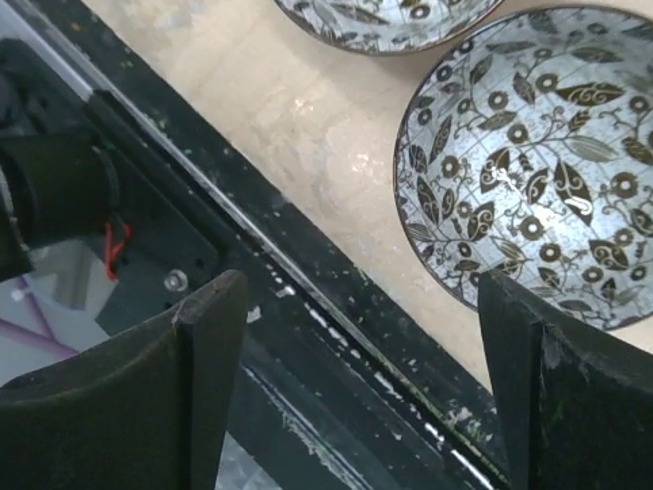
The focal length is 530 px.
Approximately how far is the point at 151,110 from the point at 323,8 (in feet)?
0.53

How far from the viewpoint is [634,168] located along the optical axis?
0.668 feet

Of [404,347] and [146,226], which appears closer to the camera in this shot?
[404,347]

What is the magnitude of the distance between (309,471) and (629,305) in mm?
219

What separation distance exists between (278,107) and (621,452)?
24.5 cm

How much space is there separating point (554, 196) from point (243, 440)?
9.42 inches

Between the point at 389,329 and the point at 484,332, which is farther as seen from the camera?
the point at 389,329

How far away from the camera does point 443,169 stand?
223 mm

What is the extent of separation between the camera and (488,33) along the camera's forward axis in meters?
0.18

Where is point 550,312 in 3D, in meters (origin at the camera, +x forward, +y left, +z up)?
(0.107, -0.046, -0.014)

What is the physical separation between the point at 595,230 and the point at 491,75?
79 mm

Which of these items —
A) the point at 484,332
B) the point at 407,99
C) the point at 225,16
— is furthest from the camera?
the point at 225,16

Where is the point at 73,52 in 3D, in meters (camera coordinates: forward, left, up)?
(0.337, 0.157, 0.121)

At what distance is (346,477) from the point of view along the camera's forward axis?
31.7 centimetres

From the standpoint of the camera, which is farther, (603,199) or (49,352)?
(49,352)

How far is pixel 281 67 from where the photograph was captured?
27.4 centimetres

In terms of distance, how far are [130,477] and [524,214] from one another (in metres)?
0.20

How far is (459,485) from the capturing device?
0.29 meters

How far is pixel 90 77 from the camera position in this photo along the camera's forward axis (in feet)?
1.10

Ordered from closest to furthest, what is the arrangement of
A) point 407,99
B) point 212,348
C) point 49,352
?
point 212,348
point 407,99
point 49,352

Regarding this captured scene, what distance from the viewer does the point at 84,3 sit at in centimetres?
31.5

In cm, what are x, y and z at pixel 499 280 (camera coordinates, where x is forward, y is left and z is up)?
(12.9, -4.3, -0.9)

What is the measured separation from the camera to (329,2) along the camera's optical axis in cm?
21.8
